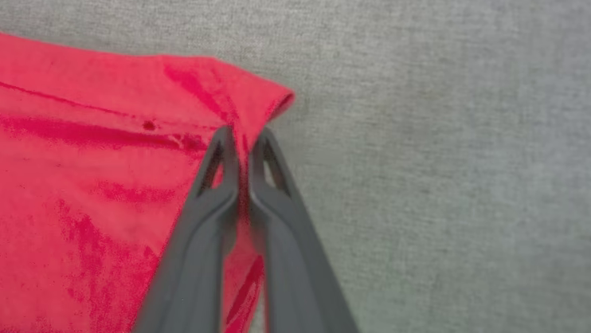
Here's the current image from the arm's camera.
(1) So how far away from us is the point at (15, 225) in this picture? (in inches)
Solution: 6.4
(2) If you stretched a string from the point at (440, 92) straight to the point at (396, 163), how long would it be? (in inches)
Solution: 1.2
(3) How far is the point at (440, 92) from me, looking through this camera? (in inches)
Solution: 5.9
